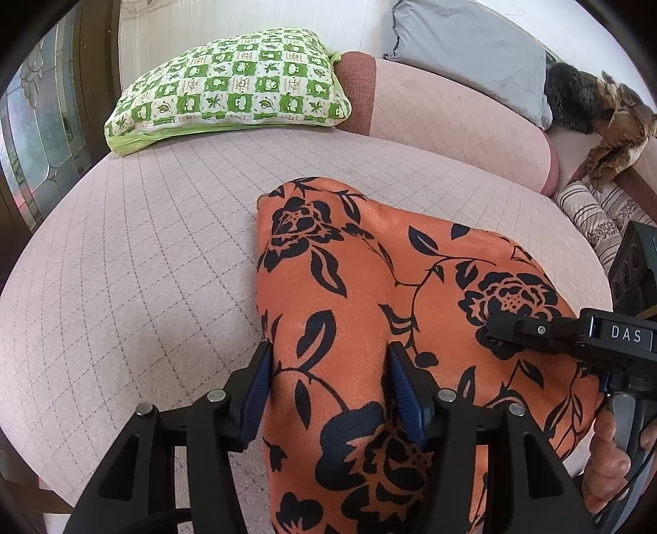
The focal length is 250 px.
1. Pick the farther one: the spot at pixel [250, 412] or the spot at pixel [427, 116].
spot at pixel [427, 116]
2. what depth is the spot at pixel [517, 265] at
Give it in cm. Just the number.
15.7
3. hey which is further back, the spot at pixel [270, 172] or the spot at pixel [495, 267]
spot at pixel [270, 172]
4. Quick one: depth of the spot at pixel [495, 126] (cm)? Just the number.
49.0
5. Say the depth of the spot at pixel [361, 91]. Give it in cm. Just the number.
47.3
